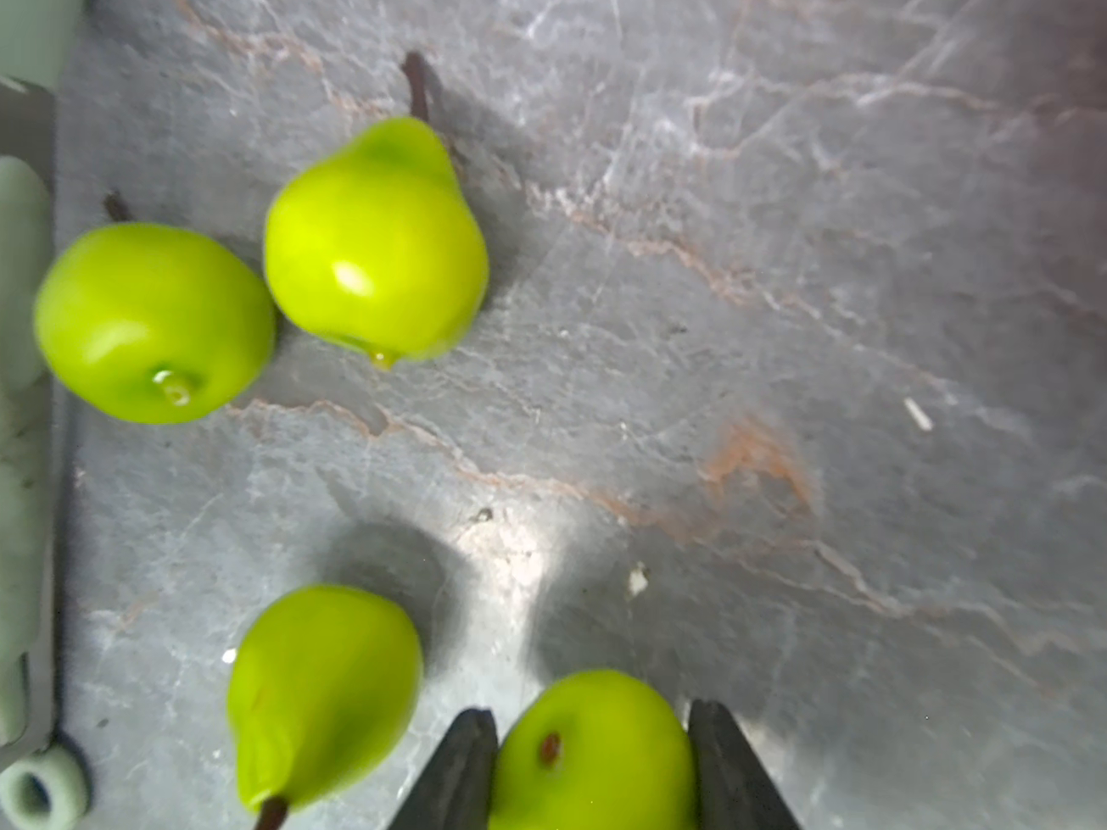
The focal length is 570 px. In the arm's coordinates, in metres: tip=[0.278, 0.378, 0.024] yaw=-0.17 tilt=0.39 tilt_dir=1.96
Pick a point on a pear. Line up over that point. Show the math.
Pear: at (327, 660)
Spot straight below the gripper: (594, 735)
Error right in the picture ≈ -0.042 m
Error up in the picture ≈ 0.013 m
Picture right, in the arm's axes = (cos(yaw), sin(yaw)) = (cos(-0.17), sin(-0.17)) = (0.986, -0.169)
Picture up, in the arm's axes = (-sin(yaw), cos(yaw)) = (0.169, 0.986)
Move = error right · picture right + error up · picture up = -0.042 · (0.986, -0.169) + 0.013 · (0.169, 0.986) = (-0.039, 0.020) m
Goal = tip + move = (0.278, 0.378) + (-0.039, 0.020) = (0.239, 0.398) m
Length of the move = √((-0.039)² + 0.020²) = 0.044 m
Lined up already (within 0.02 m)? 0.044 ≥ 0.02, so no
